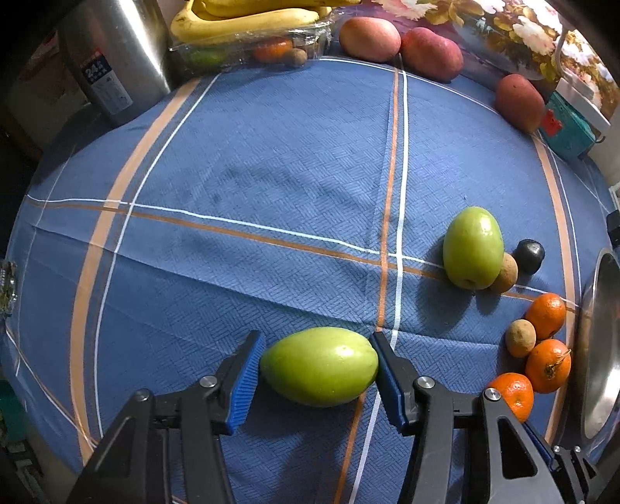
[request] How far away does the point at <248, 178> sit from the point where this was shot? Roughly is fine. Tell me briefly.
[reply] 147 mm from the camera.
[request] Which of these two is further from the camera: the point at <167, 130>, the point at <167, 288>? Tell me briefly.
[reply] My answer is the point at <167, 130>.
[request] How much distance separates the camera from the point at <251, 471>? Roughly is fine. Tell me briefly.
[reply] The camera is 102 mm from the point at <251, 471>.
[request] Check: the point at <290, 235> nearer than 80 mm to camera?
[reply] No
